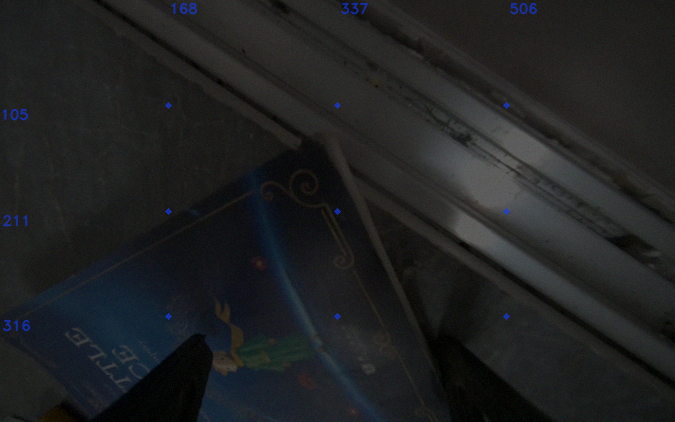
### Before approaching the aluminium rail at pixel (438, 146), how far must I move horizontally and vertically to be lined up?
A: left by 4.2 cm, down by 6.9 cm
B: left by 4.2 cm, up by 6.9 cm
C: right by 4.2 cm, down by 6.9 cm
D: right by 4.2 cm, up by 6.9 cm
D

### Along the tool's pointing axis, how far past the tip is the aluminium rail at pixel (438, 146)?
2.3 cm

